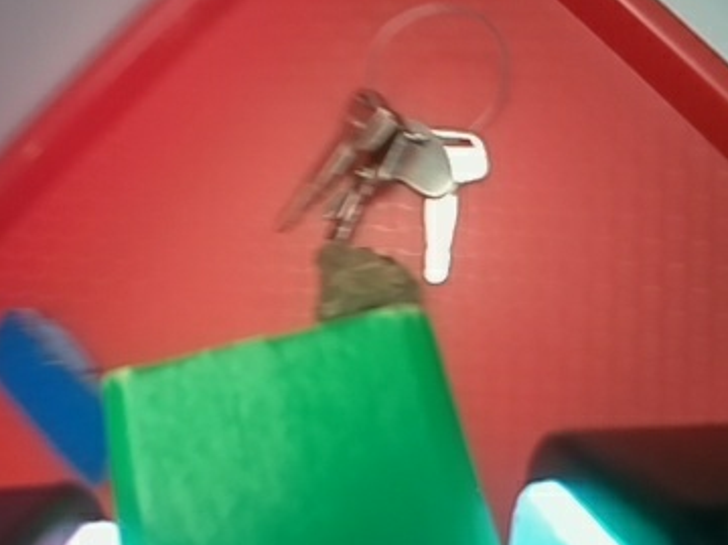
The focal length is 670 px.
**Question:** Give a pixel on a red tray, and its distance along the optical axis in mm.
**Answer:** (x=682, y=234), 251 mm

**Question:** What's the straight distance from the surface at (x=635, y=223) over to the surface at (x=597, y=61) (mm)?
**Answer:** 64 mm

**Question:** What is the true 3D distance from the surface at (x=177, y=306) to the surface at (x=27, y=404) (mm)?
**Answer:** 77 mm

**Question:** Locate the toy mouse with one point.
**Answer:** not found

